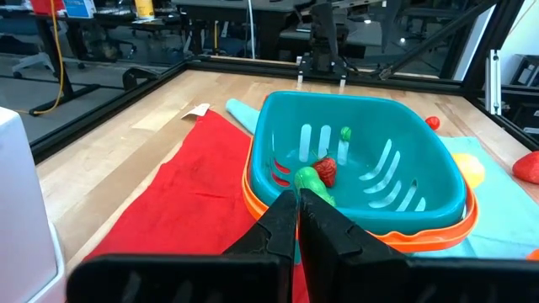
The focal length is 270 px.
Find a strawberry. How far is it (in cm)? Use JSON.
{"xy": [324, 165], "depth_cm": 32.9}
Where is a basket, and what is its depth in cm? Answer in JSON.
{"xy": [397, 192], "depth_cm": 28.8}
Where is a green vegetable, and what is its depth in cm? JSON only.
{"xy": [307, 180], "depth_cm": 29.0}
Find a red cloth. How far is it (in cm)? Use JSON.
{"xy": [188, 217], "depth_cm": 27.3}
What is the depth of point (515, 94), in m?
0.636
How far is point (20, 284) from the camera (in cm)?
17.5
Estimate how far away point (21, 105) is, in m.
2.319
